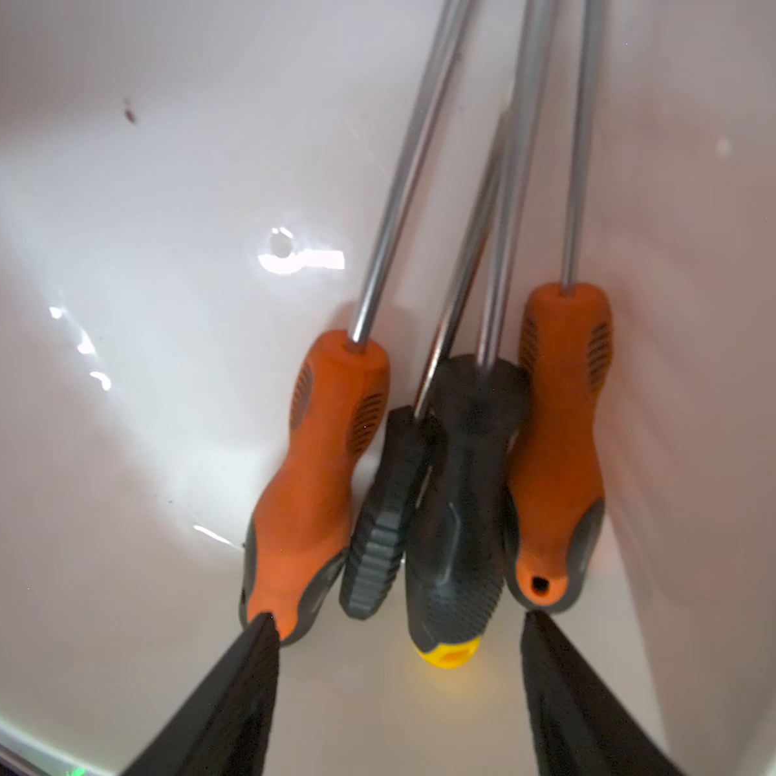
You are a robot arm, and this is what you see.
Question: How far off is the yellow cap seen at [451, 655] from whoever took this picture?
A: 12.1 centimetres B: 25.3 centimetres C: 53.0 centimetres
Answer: A

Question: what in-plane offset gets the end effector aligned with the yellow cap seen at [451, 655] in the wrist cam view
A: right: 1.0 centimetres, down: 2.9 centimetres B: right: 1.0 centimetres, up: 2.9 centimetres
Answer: A

